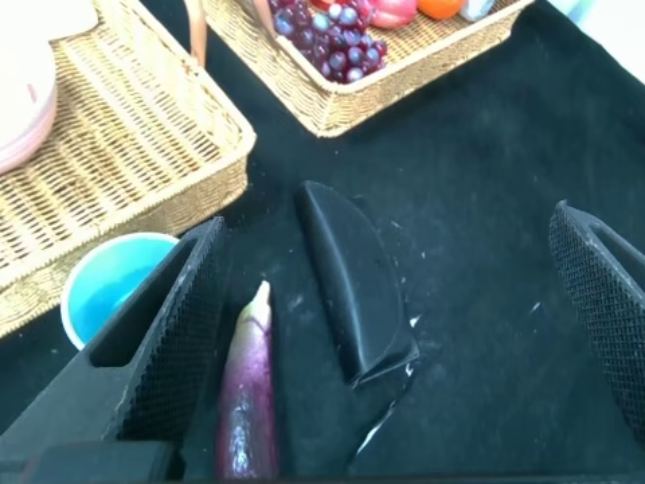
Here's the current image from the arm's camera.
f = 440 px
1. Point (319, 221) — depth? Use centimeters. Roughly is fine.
38cm
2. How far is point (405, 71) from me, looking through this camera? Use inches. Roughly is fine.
18in
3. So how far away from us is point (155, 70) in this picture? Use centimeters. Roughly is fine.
42cm
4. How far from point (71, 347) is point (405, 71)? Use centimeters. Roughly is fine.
39cm
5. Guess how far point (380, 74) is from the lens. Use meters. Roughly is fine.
0.42m
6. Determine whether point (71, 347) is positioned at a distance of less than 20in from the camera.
Yes
